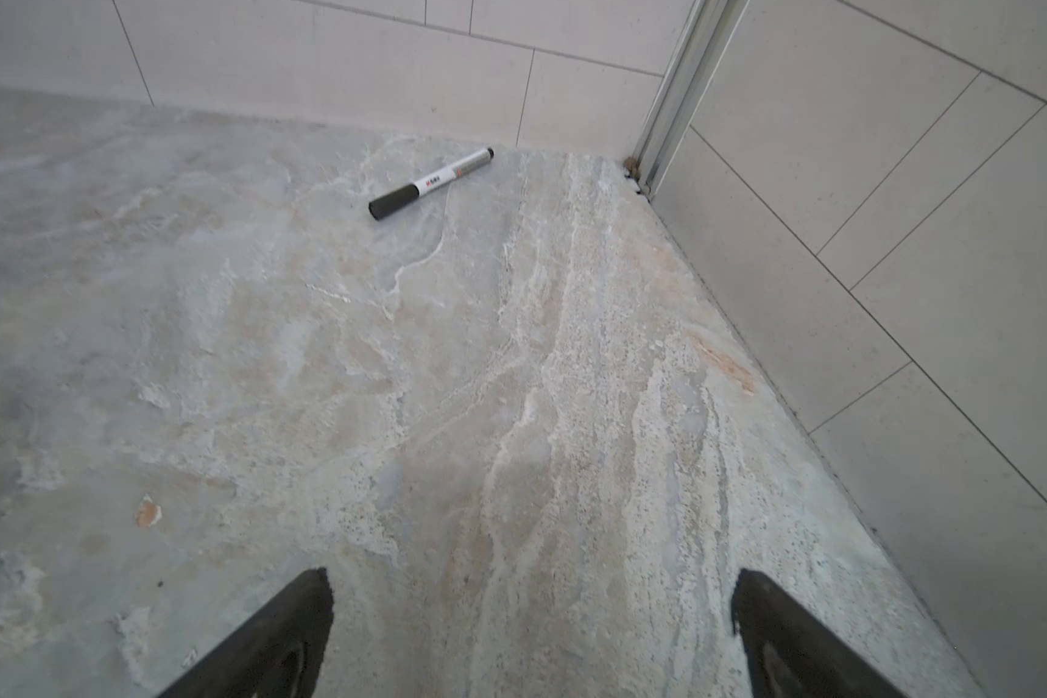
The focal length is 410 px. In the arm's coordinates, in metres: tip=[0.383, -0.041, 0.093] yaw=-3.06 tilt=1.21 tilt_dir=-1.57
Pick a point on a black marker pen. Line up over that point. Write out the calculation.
Black marker pen: at (429, 184)
Where the gripper would land: (480, 646)
Error right in the image ≈ -0.066 m
Error up in the image ≈ 0.304 m
Image right, in the arm's axes = (cos(yaw), sin(yaw)) = (cos(-3.06), sin(-3.06)) = (-0.997, -0.082)
Image up, in the arm's axes = (-sin(yaw), cos(yaw)) = (0.082, -0.997)
Move = error right × image right + error up × image up = -0.066 × (-0.997, -0.082) + 0.304 × (0.082, -0.997) = (0.091, -0.298) m
Goal = tip + move = (0.383, -0.041) + (0.091, -0.298) = (0.474, -0.339) m
Distance to move = √(0.091² + (-0.298)²) = 0.312 m
Already lined up (within 0.02 m)? 0.312 ≥ 0.02, so no
